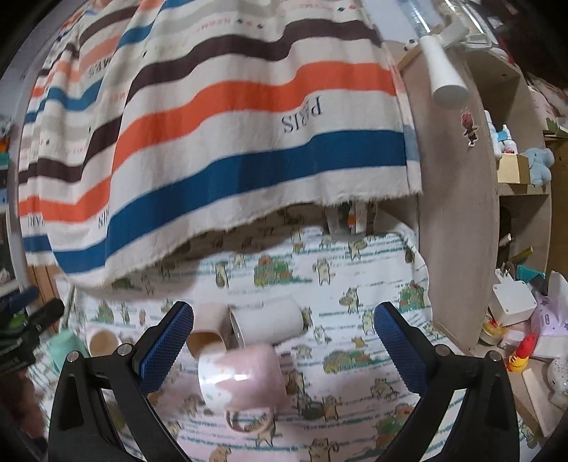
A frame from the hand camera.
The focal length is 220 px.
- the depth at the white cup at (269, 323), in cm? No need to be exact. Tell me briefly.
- Roughly 34 cm from the viewpoint.
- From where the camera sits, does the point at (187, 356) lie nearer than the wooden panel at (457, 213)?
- no
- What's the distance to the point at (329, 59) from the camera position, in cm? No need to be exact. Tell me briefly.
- It's roughly 28 cm from the lens.
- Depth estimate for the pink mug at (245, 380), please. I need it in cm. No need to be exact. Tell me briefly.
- It's 20 cm away.
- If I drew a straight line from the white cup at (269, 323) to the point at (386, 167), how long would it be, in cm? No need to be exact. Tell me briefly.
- My estimate is 32 cm.
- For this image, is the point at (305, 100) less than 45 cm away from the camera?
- yes
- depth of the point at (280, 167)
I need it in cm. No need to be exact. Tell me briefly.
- Looks like 40 cm.
